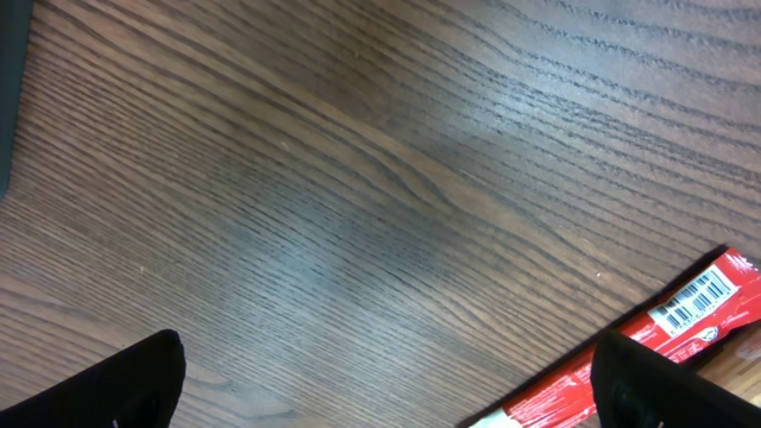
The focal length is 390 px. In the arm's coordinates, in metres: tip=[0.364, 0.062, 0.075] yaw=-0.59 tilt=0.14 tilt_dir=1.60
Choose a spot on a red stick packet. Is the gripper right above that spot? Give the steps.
Red stick packet: pixel (711, 307)
Where the gripper would land: (395, 229)
Error right in the picture ~ 0.137 m
Error up in the picture ~ -0.028 m
Picture right, in the arm's axes = (cos(yaw), sin(yaw)) = (cos(-0.59), sin(-0.59)) = (0.831, -0.556)
Picture up, in the arm's axes = (-sin(yaw), cos(yaw)) = (0.556, 0.831)
Move = error right * picture right + error up * picture up = 0.137 * (0.831, -0.556) + (-0.028) * (0.556, 0.831) = (0.098, -0.099) m
Goal = tip + move = (0.364, 0.062) + (0.098, -0.099) = (0.462, -0.037) m
Distance to move = sqrt(0.098**2 + (-0.099)**2) = 0.139 m
Lined up (within 0.02 m)? 0.139 >= 0.02, so no
